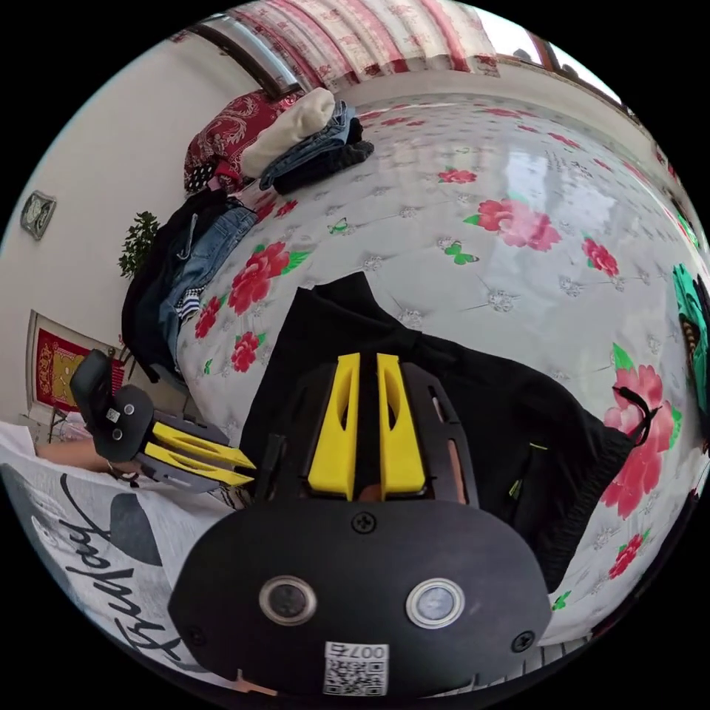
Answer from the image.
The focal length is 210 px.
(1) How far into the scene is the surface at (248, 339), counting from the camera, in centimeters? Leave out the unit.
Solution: 33.8
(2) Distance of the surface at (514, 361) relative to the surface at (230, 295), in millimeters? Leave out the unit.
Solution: 539
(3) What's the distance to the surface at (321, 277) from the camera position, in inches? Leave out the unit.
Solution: 12.1
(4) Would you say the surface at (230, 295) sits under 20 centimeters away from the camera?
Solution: nope
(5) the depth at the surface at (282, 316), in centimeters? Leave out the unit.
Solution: 31.6
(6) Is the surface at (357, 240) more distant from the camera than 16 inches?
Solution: nope
